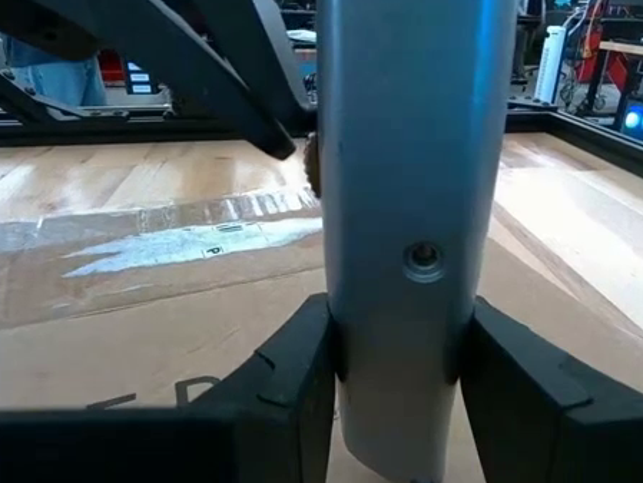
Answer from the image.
Q1. Say whether point (632, 184) is located less than 8 inches from the camera that shot this.
A1. Nope

Q2. Could you estimate how far point (496, 205) is from the camera?
A2. 12 inches

Q3. Which is nearer to us in this shot, point (592, 93) or point (504, 43)?
A3. Point (504, 43)

Q4. Point (405, 373): more than 1 inch from the lens or not?
A4. Yep

